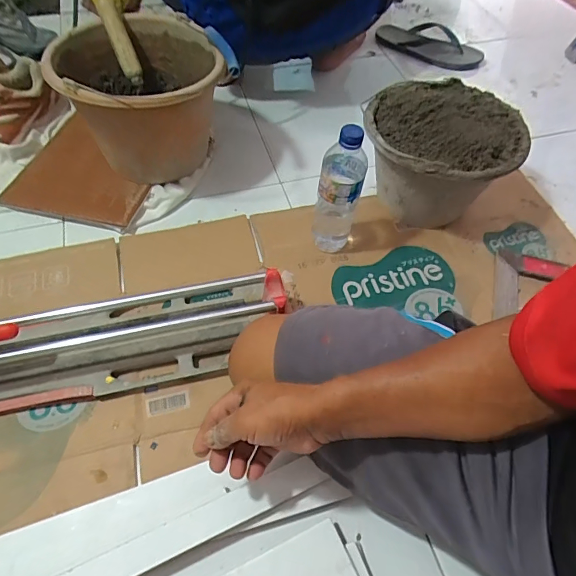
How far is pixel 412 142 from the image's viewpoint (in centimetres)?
67.6

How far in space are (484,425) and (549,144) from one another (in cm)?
83.9

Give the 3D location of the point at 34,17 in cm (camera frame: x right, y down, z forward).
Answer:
(-80.5, -85.9, 136.1)

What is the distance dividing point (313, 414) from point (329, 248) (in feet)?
1.31

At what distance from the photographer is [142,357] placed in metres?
0.60

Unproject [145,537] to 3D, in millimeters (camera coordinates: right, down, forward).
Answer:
(-154, 269, 463)

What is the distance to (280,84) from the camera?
1226mm

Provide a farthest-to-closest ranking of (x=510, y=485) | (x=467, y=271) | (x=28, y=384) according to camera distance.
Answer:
(x=467, y=271)
(x=28, y=384)
(x=510, y=485)

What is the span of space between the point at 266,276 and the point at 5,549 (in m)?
0.43

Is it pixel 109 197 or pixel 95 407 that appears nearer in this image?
pixel 95 407

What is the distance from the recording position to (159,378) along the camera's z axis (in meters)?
0.59

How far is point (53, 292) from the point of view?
26.67 inches

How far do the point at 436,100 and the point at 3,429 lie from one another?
788 mm

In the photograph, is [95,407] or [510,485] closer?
[510,485]

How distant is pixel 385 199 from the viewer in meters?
0.76

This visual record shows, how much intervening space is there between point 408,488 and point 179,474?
0.27 m

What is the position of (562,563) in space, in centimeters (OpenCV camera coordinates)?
(19.2, 19.2, 29.9)

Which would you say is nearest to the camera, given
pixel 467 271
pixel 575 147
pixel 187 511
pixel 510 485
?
pixel 510 485

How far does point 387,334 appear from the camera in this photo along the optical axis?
0.45 metres

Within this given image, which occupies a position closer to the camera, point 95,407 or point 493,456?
point 493,456

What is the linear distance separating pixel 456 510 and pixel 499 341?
166 mm

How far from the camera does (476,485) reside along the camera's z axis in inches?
15.31

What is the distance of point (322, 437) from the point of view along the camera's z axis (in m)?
0.39
